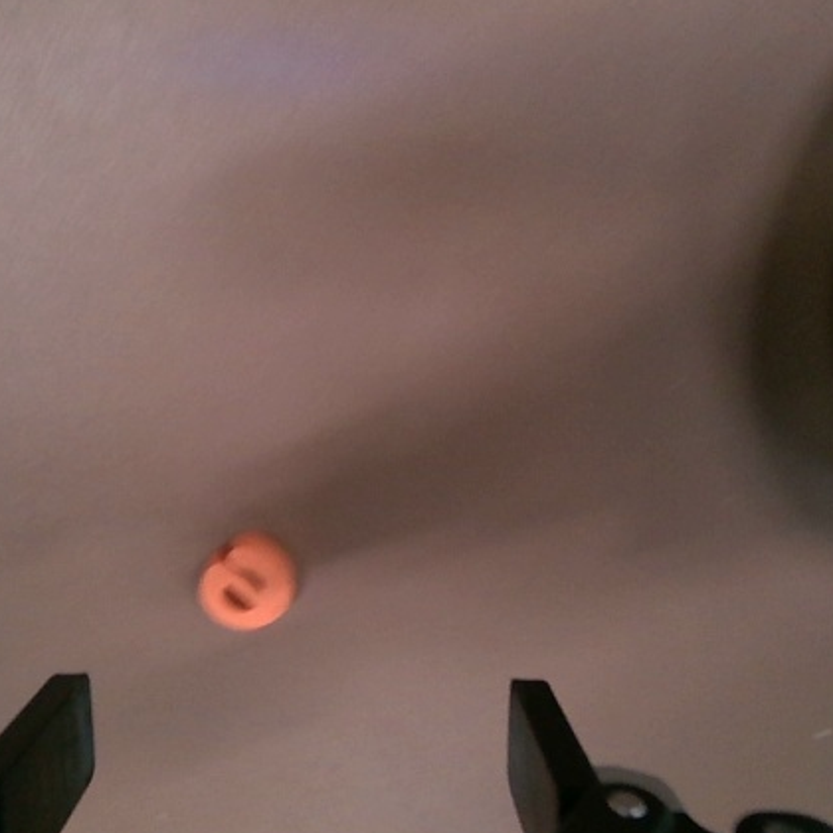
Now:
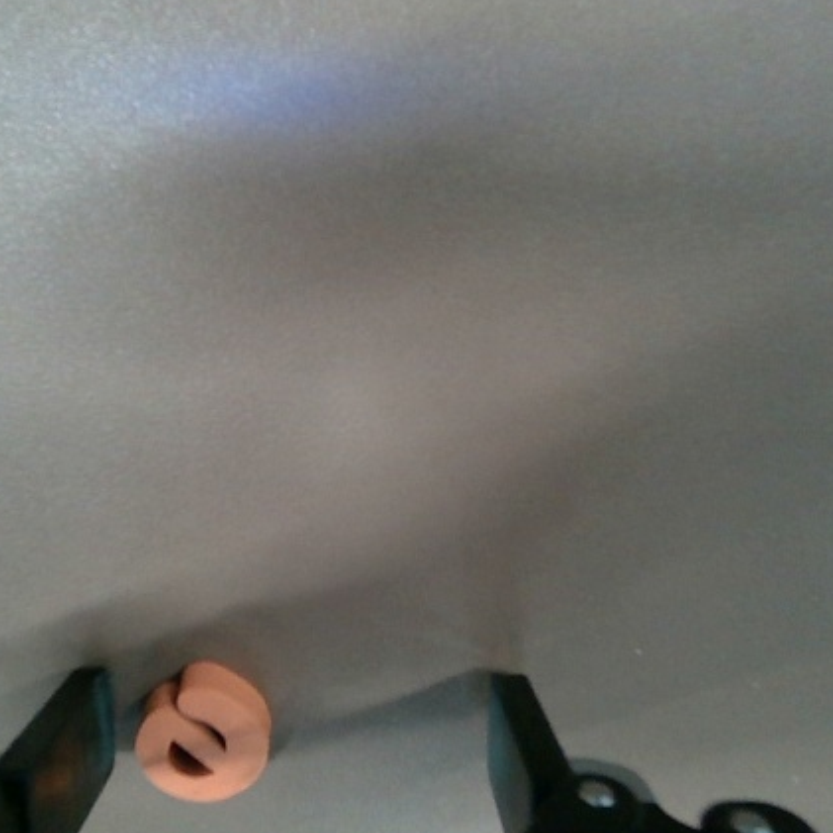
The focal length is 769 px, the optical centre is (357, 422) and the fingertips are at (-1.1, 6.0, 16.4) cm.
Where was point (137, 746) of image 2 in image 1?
[201, 591]
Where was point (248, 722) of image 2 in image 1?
[279, 573]
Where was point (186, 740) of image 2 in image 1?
[234, 587]
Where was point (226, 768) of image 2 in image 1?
[263, 605]
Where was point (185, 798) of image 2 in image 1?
[234, 627]
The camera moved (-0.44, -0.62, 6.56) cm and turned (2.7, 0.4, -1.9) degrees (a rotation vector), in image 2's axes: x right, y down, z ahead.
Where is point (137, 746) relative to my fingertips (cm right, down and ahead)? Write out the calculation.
Match in image 1: (201, 591)
Lens distortion: small
With the camera's turn undone = (201, 591) rotated by (-2.7, -0.4, 1.9) degrees = (187, 624)
Disparity in y = 624 − 746 = -122 px
Pixels from centre = 624 − 422 = 202 px
Depth = (focal length × move down − pixels from centre × move ahead) / disparity = (769 × (-0.62) − 202 × 6.56) / (-122) = (-476.78 − 1325.12) / (-122) = -1801.9 / (-122) = 14.8 cm
Right of the camera = (x − centre x) × depth / focal length = (137 − 357) × 14.8 / 769 = -4.2 cm
Down from the camera = (y − centre y) × depth / focal length = (746 − 422) × 14.8 / 769 = 6.2 cm
From the fingertips = (right, down, depth) − fingertips = (-4.2, 6.2, 14.8) − (-1.1, 6.0, 16.4) = (-3.1, 0.2, -1.6) cm
If I closed now, would that point be between the fingertips? maybe
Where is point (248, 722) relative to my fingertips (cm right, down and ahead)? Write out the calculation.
Match in image 1: (279, 573)
Lens distortion: small
With the camera's turn undone = (279, 573) rotated by (-2.7, -0.4, 1.9) degrees = (267, 608)
Disparity in y = 608 − 722 = -114 px
Pixels from centre = 608 − 422 = 186 px
Depth = (focal length × move down − pixels from centre × move ahead) / disparity = (769 × (-0.62) − 186 × 6.56) / (-114) = (-476.78 − 1220.16) / (-114) = -1696.94 / (-114) = 14.9 cm
Right of the camera = (x − centre x) × depth / focal length = (248 − 357) × 14.9 / 769 = -2.1 cm
Down from the camera = (y − centre y) × depth / focal length = (722 − 422) × 14.9 / 769 = 5.8 cm
From the fingertips = (right, down, depth) − fingertips = (-2.1, 5.8, 14.9) − (-1.1, 6.0, 16.4) = (-1.0, -0.2, -1.5) cm
If I closed now, would that point be between the fingertips? yes
